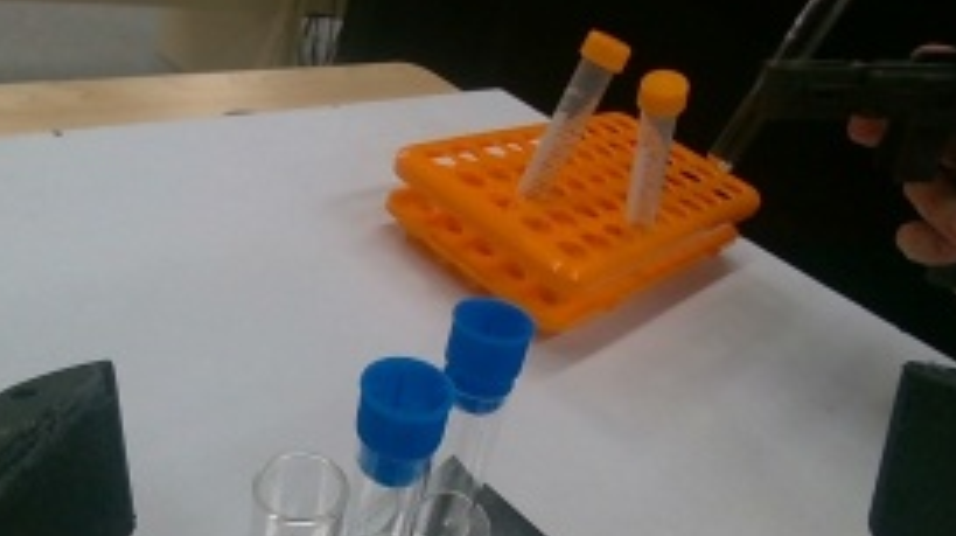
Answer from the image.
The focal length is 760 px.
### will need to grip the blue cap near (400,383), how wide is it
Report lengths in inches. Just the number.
0.6

